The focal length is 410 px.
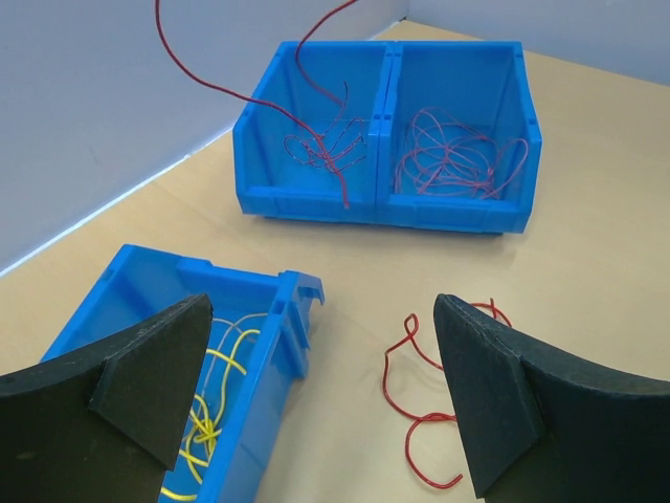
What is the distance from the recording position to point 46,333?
41.1 centimetres

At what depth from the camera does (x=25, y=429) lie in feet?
0.21

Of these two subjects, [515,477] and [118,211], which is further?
[118,211]

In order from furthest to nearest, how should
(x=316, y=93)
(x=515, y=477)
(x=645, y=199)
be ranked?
(x=316, y=93)
(x=645, y=199)
(x=515, y=477)

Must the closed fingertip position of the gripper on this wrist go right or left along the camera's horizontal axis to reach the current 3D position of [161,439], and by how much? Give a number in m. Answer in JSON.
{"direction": "left", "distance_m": 0.042}

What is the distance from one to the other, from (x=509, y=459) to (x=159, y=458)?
88 mm

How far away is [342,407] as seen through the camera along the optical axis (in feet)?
1.13

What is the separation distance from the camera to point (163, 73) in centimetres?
51.0

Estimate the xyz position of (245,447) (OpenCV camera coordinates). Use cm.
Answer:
(-6.0, 12.3, 26.4)

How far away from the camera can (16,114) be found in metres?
0.41

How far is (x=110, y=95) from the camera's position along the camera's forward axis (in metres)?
0.47

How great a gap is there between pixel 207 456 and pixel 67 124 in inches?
15.25

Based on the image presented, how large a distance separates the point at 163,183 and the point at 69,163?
0.11 metres

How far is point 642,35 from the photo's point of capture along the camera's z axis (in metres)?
0.60

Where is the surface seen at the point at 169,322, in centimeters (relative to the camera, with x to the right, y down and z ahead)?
(-4.8, 1.8, 11.5)

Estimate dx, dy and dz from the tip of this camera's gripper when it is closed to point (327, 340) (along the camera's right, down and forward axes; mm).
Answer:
(-4, 61, 236)

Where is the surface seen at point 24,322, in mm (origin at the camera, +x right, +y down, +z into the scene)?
(-327, 68, 423)

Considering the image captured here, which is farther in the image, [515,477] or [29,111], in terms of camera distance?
[29,111]

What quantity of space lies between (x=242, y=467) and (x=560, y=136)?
1.801 ft

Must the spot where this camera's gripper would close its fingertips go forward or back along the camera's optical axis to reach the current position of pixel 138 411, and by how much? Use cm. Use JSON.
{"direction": "back", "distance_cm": 5.2}

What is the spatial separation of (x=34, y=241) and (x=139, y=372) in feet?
1.64

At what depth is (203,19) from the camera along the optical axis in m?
0.52

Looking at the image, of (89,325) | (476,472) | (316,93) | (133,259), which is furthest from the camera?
(316,93)

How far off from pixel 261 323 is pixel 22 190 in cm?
31.3

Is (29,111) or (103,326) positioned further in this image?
(29,111)

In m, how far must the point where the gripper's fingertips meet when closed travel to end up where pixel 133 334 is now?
0.07

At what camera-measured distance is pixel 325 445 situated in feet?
1.07
